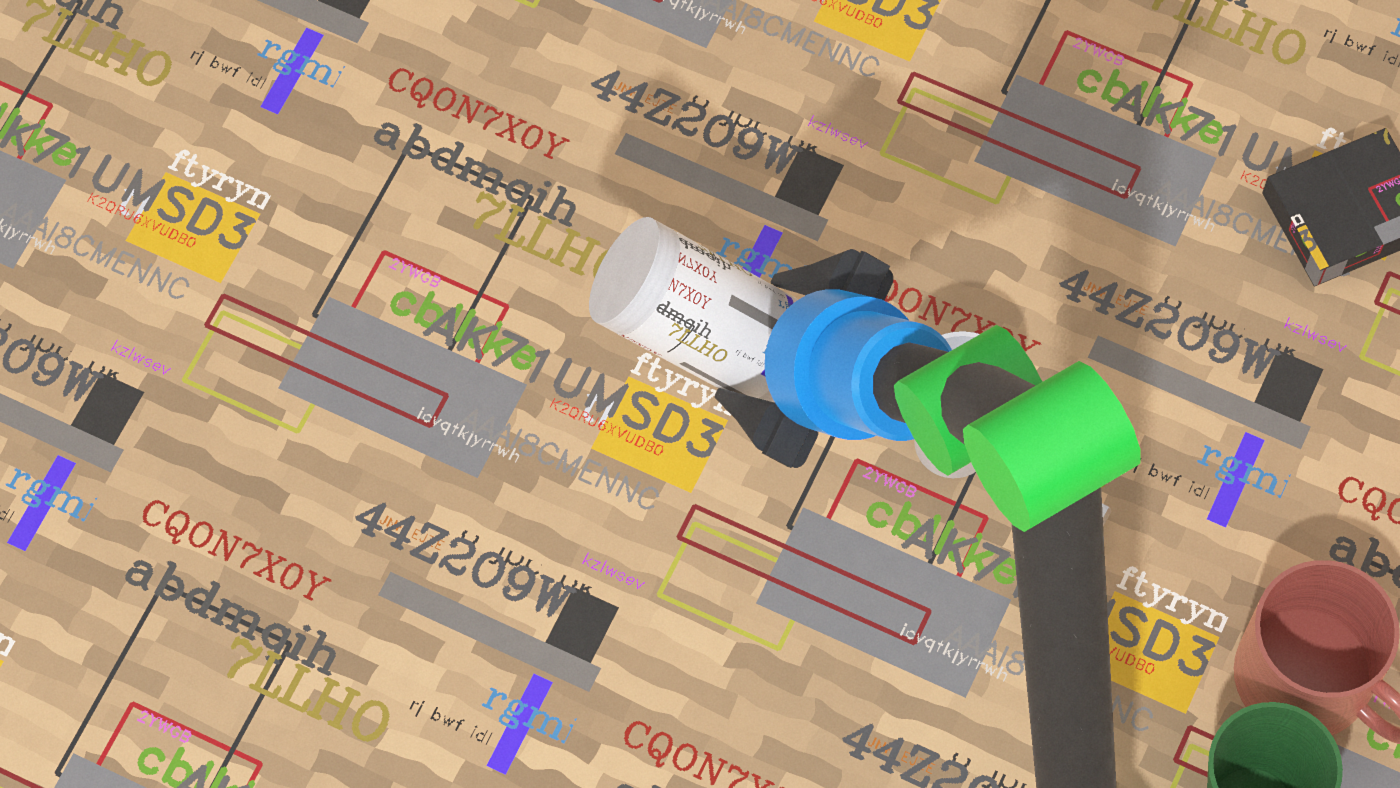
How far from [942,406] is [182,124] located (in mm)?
744

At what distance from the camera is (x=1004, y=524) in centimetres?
217.0

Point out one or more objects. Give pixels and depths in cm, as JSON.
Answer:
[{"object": "box", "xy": [1340, 206], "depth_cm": 222.1}]

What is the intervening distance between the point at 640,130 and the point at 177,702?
48.3 cm

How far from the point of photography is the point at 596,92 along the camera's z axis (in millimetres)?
2283

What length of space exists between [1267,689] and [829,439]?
32.2 centimetres

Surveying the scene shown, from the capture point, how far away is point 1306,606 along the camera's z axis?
7.015ft

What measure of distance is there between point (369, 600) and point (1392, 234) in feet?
2.274

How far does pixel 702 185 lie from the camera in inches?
88.89

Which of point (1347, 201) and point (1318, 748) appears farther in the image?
point (1347, 201)

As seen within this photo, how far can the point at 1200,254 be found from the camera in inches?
88.13

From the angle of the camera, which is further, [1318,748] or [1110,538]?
[1110,538]

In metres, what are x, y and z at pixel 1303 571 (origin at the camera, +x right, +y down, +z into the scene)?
(0.362, 0.107, 2.072)

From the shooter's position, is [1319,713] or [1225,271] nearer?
[1319,713]

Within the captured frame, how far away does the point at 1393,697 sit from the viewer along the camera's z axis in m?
2.045

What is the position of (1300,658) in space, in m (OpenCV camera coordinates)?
(0.371, 0.164, 2.133)

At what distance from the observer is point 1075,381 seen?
154.0 centimetres

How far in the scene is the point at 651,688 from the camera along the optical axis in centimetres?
213.1
